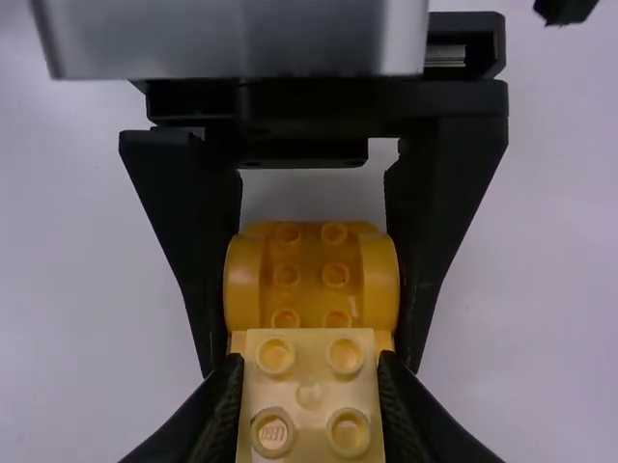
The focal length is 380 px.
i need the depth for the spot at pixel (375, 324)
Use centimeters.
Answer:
About 10.2 cm from the camera.
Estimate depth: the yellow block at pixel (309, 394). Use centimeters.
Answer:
It's roughly 8.6 cm from the lens.
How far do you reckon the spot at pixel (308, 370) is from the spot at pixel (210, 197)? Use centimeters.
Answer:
Estimated: 5.2 cm.
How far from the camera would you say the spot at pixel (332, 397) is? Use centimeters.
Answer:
The depth is 8.5 cm.
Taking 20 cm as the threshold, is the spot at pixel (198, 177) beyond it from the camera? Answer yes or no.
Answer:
No.
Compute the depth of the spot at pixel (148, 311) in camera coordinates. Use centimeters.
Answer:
The spot at pixel (148, 311) sits about 14.7 cm away.
